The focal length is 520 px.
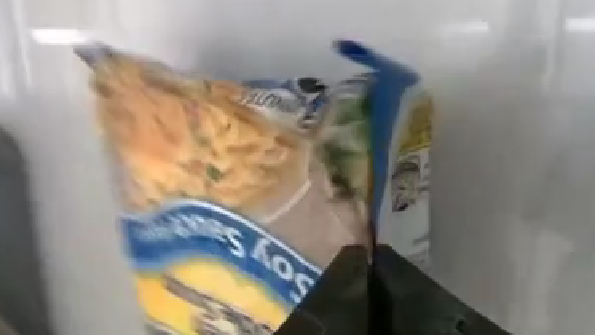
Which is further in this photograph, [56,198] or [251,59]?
[56,198]

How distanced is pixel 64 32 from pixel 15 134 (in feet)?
0.24

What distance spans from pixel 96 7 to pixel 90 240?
10.3 centimetres

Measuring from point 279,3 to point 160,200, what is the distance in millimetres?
66

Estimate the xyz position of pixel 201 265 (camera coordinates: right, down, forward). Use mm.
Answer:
(-27, 27, 144)

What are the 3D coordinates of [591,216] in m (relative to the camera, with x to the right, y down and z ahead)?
(0.064, 0.011, 0.110)

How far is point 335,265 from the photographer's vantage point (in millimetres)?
93

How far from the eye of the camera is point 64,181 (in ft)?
0.80

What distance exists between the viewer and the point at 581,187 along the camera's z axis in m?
0.11

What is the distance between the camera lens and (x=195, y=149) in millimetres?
135

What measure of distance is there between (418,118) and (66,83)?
0.567ft

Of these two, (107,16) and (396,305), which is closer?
(396,305)

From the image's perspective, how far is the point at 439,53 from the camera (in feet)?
0.41

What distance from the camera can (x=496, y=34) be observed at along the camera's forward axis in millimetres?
115

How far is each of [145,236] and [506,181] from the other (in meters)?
0.10

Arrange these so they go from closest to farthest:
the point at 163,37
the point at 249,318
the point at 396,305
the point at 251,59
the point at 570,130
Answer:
the point at 396,305 → the point at 570,130 → the point at 249,318 → the point at 251,59 → the point at 163,37

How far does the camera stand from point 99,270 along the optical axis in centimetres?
24.1

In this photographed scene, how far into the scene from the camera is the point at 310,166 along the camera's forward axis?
11.3 cm

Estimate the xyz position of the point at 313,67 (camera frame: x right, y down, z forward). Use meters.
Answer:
(0.005, -0.028, 0.148)

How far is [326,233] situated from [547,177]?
0.05 metres

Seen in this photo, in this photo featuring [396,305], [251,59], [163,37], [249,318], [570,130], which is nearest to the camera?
[396,305]

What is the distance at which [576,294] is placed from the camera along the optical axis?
11.4 cm

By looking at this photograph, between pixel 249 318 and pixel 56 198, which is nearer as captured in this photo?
pixel 249 318
